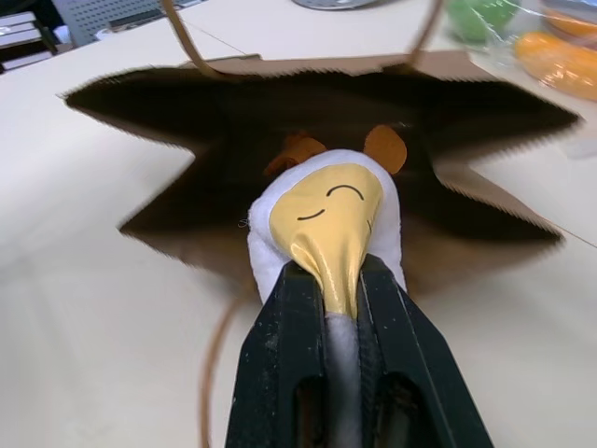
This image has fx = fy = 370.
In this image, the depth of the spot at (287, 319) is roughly 66 millimetres.
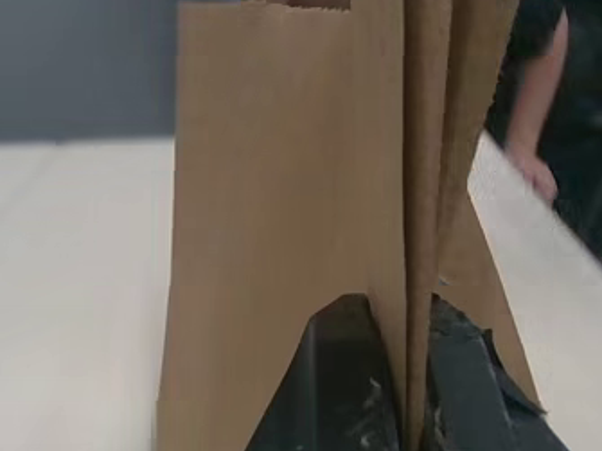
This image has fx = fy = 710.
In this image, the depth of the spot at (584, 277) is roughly 409 millimetres.
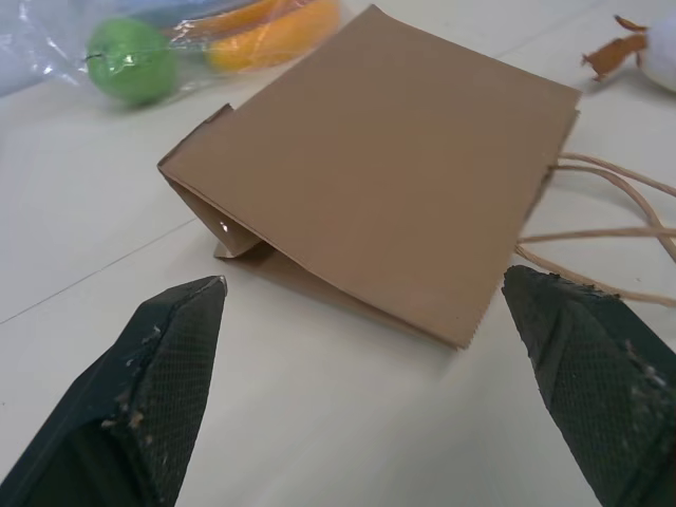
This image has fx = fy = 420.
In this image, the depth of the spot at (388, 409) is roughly 177 millimetres.
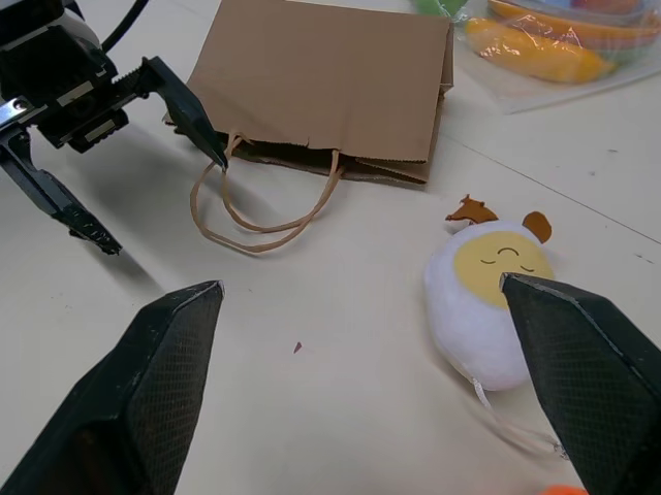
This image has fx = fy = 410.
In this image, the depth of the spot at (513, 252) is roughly 205 millimetres.
